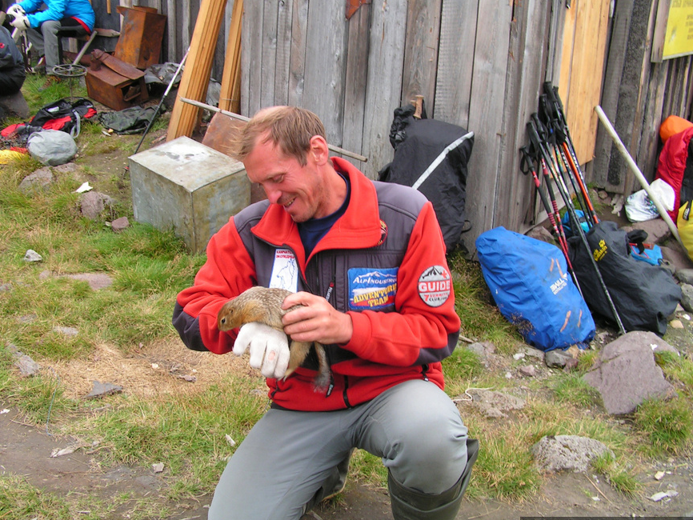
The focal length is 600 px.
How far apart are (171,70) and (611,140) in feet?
19.1

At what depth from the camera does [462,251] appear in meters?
4.85

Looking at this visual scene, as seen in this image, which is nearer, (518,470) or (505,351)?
(518,470)

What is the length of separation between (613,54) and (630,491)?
5.04 m

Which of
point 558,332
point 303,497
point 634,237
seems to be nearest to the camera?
point 303,497

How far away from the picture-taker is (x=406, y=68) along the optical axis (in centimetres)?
482

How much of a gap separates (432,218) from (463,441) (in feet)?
2.61

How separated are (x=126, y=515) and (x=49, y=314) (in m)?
1.99

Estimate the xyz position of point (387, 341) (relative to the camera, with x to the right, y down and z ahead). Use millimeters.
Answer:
(137, 270, 1996)

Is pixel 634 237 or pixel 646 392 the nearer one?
pixel 646 392

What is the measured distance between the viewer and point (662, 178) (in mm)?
6701

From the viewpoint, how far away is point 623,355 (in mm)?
3755

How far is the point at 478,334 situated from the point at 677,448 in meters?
1.47

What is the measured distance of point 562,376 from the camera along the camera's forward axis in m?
3.90

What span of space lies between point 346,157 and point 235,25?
2.31 meters

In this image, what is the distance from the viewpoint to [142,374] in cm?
358

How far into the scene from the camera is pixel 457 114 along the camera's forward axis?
465cm

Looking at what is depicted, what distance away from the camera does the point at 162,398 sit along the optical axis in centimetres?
330

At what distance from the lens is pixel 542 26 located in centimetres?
449

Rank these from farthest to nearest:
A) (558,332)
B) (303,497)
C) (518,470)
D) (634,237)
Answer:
(634,237), (558,332), (518,470), (303,497)

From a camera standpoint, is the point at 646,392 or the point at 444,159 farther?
the point at 444,159

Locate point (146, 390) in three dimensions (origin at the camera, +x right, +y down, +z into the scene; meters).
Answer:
(-1.14, 0.74, 3.42)

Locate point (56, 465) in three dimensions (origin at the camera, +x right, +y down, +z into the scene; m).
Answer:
(-1.35, 0.95, 2.78)
